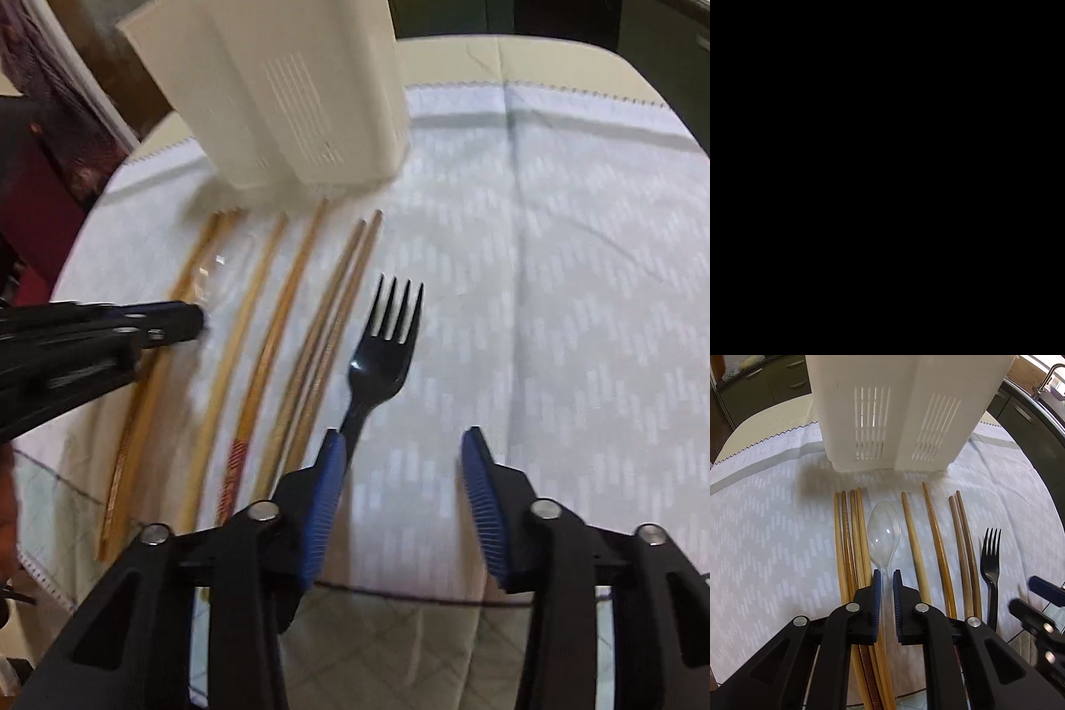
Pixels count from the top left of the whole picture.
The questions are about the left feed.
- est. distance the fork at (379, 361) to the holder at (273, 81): 15 cm
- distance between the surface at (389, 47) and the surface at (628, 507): 25 cm
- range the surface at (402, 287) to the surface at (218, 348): 10 cm
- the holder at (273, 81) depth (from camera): 15 cm
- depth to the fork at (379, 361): 16 cm
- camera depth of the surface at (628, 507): 11 cm
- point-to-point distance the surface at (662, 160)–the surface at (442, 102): 17 cm
